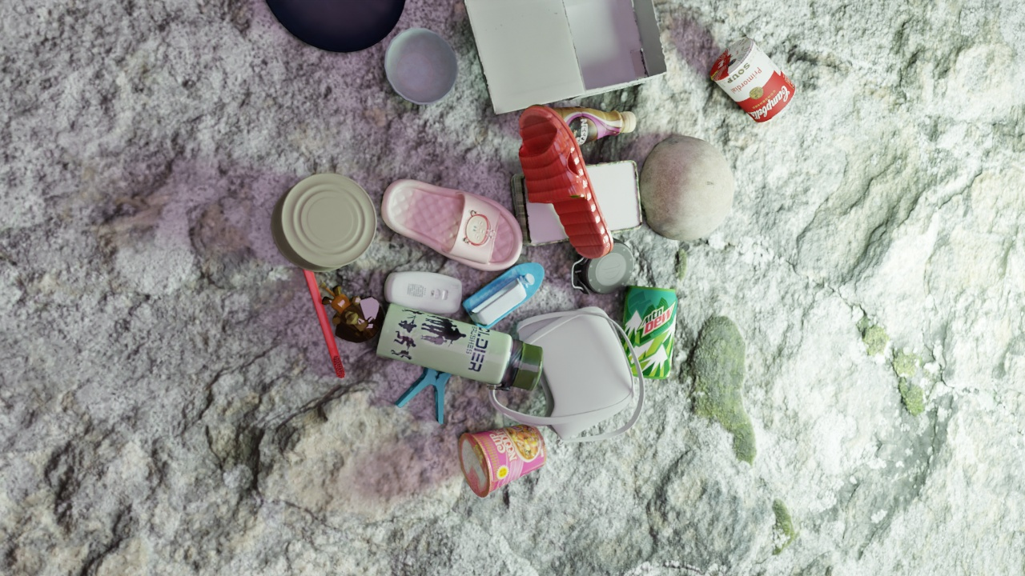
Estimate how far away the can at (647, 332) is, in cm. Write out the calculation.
Edge pixels: (655, 287), (645, 377)
True size ≈ 14.6 cm
Size in pixels = √((655 − 645)² + (377 − 287)²) = 91 px
Focal length ≈ 730 px
Depth = focal length × true size / size in pixels = 730 × 14.6 / 91 = 117.1 cm
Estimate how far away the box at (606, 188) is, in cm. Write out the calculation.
Edge pixels: (514, 211), (639, 195)
True size ≈ 19.7 cm
Size in pixels = √((639 − 514)² + (211 − 195)²) = 126 px
Depth = focal length × true size / size in pixels = 730 × 19.7 / 126 = 114.1 cm
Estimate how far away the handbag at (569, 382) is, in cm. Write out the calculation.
Edge pixels: (489, 388), (644, 388)
True size ≈ 23.4 cm
Size in pixels = 644 − 489 = 155 px
Depth = focal length × true size / size in pixels = 730 × 23.4 / 155 = 110.2 cm
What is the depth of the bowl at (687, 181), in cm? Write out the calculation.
Edge pixels: (685, 135), (685, 242)
True size ≈ 17.5 cm
Size in pixels = 242 − 135 = 107 px
Depth = focal length × true size / size in pixels = 730 × 17.5 / 107 = 119.4 cm
